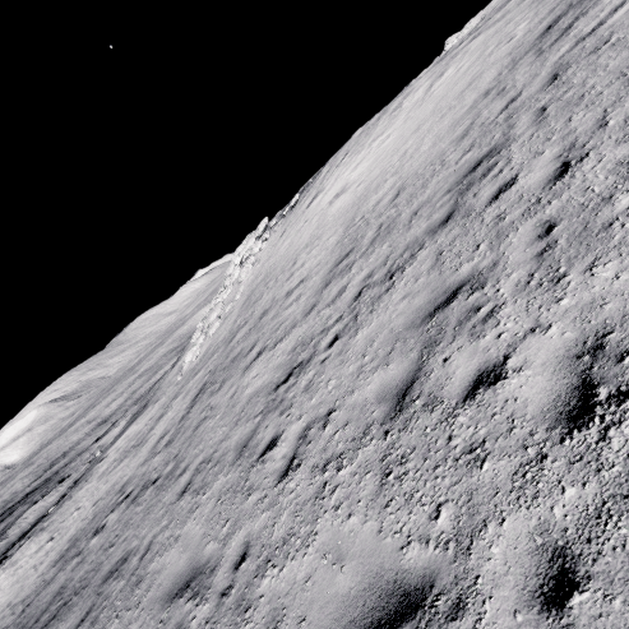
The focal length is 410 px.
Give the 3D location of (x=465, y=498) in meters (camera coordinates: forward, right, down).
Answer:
(3.47, 1.29, 1.58)

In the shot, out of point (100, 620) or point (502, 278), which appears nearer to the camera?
point (502, 278)

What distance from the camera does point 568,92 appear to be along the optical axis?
785 cm

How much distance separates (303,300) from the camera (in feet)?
38.8

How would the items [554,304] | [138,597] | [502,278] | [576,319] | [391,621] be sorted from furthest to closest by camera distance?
1. [138,597]
2. [502,278]
3. [554,304]
4. [576,319]
5. [391,621]

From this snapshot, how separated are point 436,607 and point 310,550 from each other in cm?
181

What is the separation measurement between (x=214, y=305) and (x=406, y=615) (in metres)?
20.8

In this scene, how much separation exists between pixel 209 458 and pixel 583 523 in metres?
7.86

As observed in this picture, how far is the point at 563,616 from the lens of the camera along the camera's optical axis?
241 cm

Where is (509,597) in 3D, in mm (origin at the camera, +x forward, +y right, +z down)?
(2684, 1303, 1900)

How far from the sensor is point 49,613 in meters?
10.4

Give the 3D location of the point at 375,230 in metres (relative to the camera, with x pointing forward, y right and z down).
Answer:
(11.04, 1.60, -2.21)

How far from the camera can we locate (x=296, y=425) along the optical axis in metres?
6.87

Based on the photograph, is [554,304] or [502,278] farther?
[502,278]

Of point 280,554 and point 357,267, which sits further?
point 357,267

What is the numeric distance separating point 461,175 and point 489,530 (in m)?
7.73

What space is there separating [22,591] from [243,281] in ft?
53.5

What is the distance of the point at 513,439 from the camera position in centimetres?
353

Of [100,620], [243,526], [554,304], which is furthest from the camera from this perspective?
[100,620]

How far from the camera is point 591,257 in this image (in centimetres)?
440

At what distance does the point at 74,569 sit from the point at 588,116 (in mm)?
16337

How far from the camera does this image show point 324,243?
14082mm

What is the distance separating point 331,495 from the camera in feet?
15.9
